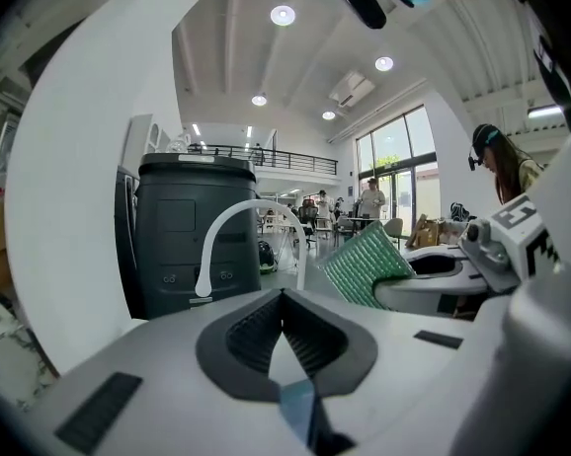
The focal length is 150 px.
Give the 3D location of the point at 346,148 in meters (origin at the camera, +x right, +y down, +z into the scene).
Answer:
(3.007, -3.839, 6.419)

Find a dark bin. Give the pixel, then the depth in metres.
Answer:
(192,224), 0.521 metres

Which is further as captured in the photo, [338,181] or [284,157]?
[338,181]

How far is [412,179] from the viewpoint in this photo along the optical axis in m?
4.081

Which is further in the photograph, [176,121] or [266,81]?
[266,81]

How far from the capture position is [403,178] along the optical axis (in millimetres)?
4466

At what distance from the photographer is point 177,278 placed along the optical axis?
1.668 feet

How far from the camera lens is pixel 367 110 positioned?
411.2 centimetres

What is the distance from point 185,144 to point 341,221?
4074 mm

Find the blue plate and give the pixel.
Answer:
[296,411]

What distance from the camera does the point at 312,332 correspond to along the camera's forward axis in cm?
7.7

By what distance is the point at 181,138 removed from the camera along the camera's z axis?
469 millimetres

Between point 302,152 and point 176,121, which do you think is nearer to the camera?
point 176,121

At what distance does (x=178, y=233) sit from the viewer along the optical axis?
50.2 centimetres

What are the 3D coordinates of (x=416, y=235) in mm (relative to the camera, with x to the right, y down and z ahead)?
(3554, 256, 3337)

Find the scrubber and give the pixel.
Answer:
[366, 263]

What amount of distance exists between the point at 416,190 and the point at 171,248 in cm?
612.4

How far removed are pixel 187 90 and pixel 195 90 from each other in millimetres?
302

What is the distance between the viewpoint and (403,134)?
3976 millimetres

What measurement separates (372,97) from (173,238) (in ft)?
21.889
